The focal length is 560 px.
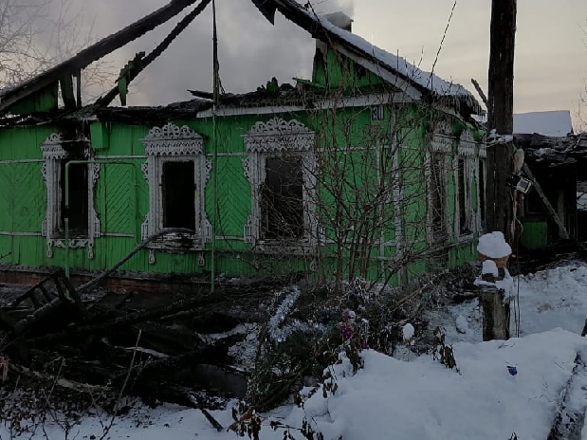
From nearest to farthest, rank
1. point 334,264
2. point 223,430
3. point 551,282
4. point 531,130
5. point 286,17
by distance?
point 223,430 < point 334,264 < point 286,17 < point 551,282 < point 531,130

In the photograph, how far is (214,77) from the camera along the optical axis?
9681 mm

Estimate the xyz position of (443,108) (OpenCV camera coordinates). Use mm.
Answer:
(2318, -1739, 8817)

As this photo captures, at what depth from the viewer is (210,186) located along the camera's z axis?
10329 millimetres

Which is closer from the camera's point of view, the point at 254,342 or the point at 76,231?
the point at 254,342

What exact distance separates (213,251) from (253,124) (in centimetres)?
235

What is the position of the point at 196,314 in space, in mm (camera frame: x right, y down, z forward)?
(-1339, 1290, 7821)

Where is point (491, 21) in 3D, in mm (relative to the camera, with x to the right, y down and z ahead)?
(2174, -2188, 6190)

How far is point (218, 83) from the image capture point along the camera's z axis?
32.4 feet

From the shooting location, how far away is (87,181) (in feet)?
38.3

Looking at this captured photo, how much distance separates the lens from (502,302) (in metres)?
6.69

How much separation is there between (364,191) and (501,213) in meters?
1.48

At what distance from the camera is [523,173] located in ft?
27.2

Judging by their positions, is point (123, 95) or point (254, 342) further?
point (123, 95)

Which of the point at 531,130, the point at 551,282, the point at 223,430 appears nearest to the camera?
the point at 223,430

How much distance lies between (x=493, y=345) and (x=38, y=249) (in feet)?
30.9

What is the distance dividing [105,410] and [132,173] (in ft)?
18.6

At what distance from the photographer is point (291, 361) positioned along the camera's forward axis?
5.73 meters

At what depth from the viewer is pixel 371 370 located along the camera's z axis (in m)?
4.49

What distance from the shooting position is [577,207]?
15964 millimetres

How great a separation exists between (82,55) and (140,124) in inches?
74.6

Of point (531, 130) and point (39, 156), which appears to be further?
point (531, 130)

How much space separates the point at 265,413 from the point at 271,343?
0.71 meters
